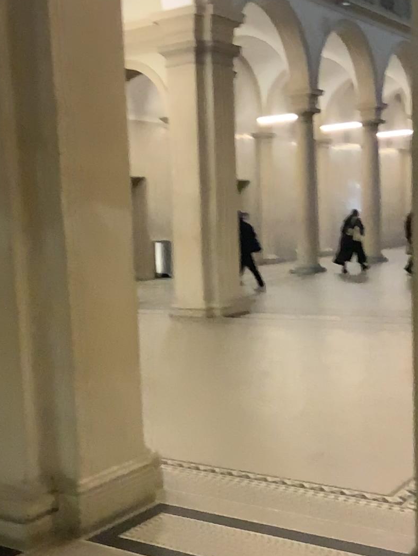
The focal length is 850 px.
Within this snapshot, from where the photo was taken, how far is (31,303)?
4152 millimetres

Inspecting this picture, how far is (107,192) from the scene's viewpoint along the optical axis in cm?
430

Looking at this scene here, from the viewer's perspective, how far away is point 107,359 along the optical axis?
4420mm

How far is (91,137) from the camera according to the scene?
13.9 feet

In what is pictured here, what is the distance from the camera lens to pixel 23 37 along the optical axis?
406 centimetres

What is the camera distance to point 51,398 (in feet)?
13.7

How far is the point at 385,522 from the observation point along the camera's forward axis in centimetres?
423

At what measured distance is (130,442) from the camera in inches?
182

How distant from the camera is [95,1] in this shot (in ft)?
13.7
